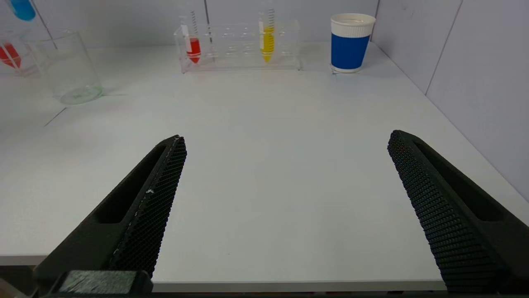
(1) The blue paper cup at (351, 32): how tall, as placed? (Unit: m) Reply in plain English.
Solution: It stands 0.09 m high.
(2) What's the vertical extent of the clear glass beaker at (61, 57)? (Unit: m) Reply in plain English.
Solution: Its top is 0.10 m up.
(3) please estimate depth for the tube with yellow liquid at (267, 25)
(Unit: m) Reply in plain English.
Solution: 0.50 m, roughly.
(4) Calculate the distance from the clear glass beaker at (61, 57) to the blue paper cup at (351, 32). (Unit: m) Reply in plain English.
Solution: It comes to 0.46 m.
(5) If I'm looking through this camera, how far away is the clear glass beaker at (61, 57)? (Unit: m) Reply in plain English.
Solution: Roughly 0.39 m.
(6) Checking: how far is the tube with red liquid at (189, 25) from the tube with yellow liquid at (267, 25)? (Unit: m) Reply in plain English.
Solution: About 0.14 m apart.
